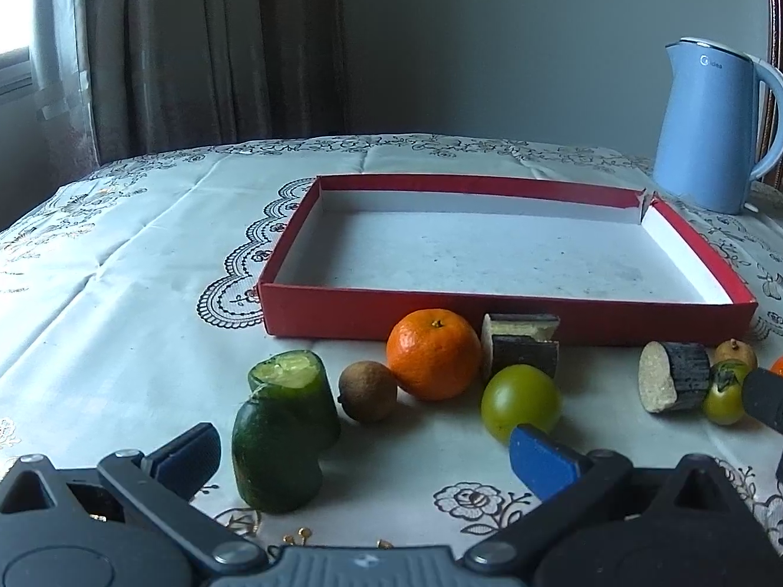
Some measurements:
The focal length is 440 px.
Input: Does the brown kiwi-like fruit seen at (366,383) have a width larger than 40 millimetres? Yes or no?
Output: no
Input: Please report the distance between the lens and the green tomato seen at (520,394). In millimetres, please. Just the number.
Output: 163
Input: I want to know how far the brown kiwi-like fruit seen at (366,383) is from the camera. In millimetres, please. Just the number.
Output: 181
